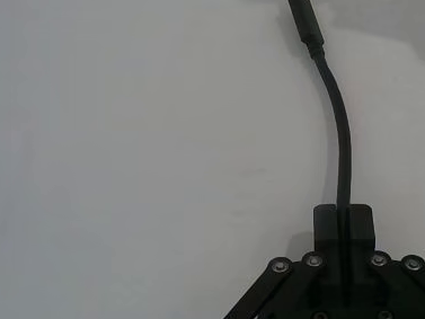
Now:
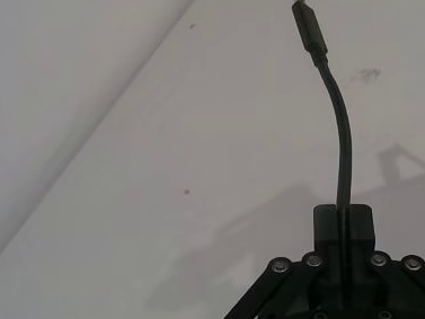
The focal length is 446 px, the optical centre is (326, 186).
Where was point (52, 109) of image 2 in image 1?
out of view
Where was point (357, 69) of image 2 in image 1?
out of view
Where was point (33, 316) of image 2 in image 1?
out of view
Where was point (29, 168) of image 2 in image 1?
out of view
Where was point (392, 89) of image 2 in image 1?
out of view
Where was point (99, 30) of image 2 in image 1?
out of view
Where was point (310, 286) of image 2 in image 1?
on the gripper
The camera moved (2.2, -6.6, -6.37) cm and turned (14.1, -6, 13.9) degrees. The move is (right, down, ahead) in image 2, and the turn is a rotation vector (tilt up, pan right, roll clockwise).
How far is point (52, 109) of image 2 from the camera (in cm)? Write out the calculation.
In image 1: out of view, so can't triangulate
Depth by eye ≈ 46.3 cm
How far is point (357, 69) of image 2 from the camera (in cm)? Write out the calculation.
In image 1: out of view, so can't triangulate
Depth by eye ≈ 40.8 cm
